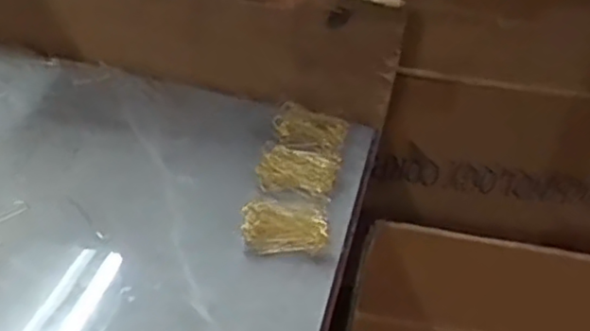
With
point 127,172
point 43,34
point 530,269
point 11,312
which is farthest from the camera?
point 43,34

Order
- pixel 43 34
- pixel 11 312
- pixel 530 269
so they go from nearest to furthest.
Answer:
pixel 11 312, pixel 530 269, pixel 43 34

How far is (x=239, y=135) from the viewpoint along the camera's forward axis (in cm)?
65.8

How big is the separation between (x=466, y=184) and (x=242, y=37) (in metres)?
0.320

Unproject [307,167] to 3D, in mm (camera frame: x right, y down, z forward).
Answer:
(12, 2, 642)

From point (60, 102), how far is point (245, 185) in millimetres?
230

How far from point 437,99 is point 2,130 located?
1.533ft

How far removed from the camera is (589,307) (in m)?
0.718

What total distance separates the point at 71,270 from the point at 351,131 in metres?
0.308

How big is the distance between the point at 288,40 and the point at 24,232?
32.2cm

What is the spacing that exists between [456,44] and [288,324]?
38.2 cm

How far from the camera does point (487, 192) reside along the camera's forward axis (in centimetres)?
81.2

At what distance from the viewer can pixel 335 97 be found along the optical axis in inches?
29.26

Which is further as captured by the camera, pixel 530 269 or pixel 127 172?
pixel 530 269

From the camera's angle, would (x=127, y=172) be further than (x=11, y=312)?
Yes

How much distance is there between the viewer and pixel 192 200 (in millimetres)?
608

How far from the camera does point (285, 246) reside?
564 mm

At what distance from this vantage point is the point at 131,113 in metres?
0.700

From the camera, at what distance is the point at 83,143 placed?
64.9 cm

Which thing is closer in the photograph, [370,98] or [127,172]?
[127,172]

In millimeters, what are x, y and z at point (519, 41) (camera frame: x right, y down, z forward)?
(219, -121, 660)

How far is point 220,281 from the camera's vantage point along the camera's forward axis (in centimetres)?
54.2

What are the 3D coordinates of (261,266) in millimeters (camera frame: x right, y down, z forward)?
(-28, 83, 556)
